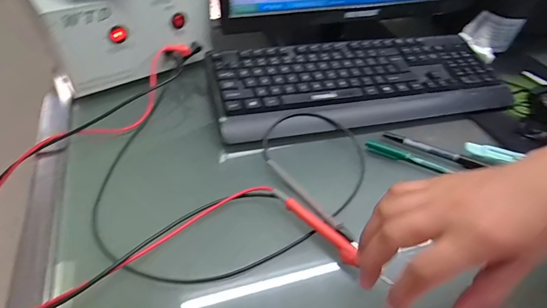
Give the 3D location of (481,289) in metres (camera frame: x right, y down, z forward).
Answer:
(0.133, 0.086, 0.223)

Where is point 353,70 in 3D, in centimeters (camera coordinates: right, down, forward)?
(11.4, -11.9, 49.8)

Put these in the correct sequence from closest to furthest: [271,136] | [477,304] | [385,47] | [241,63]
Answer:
1. [477,304]
2. [271,136]
3. [241,63]
4. [385,47]

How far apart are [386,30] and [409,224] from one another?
501mm

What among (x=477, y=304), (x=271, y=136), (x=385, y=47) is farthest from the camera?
(x=385, y=47)

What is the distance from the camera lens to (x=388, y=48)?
53.8 centimetres

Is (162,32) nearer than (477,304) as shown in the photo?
No

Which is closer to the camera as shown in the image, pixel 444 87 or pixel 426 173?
pixel 426 173

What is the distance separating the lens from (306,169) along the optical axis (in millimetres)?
460

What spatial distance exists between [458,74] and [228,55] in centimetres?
34.1

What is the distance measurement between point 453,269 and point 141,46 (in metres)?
0.43

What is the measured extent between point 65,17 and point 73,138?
134mm

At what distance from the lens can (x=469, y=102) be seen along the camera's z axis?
0.51 m

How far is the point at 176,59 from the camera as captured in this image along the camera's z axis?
48.2 cm

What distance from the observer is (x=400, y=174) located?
1.441ft

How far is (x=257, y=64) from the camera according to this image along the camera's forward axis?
0.48 m

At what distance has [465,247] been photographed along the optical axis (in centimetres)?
21.5

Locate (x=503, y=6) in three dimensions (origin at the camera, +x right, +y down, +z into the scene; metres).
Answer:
(0.362, -0.233, 0.557)

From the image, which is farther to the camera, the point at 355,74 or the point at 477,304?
the point at 355,74

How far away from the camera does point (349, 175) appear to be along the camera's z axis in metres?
0.43

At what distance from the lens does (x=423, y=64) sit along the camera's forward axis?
0.53 metres

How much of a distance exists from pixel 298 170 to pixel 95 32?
0.30 m

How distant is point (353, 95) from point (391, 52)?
0.398ft
